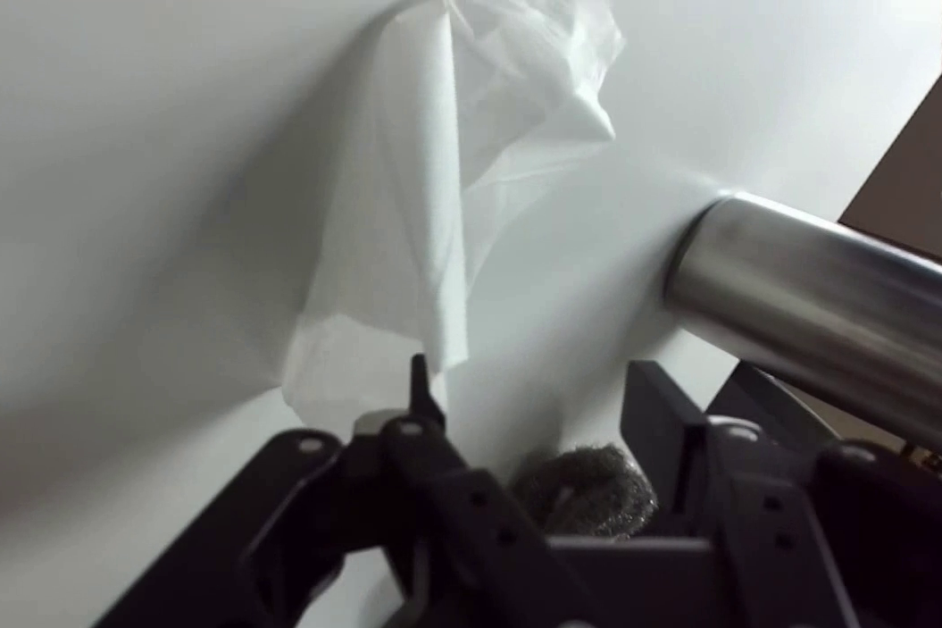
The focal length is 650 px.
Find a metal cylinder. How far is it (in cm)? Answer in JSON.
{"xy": [837, 304], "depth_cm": 34.2}
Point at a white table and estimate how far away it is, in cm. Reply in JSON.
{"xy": [68, 205], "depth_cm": 17.7}
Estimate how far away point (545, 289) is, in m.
0.336
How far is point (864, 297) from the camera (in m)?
0.336
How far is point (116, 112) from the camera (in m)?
0.173
